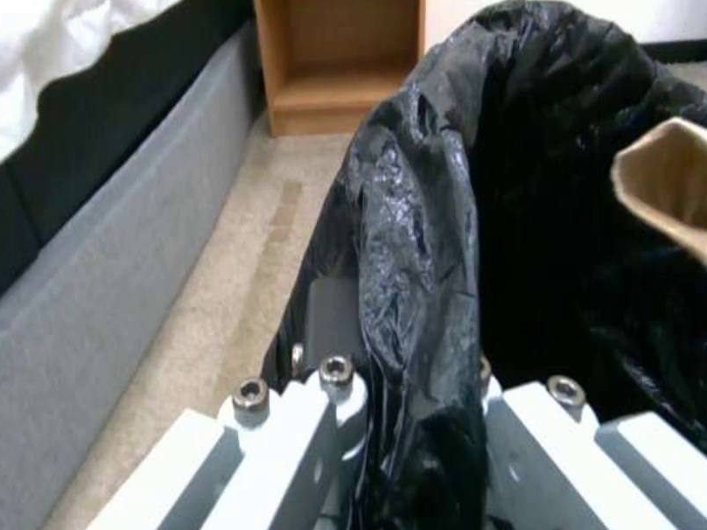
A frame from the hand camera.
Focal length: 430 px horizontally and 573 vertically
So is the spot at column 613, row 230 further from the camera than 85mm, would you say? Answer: yes
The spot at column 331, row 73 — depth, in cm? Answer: 122.3cm
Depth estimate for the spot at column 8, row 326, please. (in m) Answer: 0.416m
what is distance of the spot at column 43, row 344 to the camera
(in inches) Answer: 17.8in
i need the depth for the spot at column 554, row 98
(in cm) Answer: 16.2cm
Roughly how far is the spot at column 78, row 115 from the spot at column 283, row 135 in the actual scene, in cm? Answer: 63.1cm
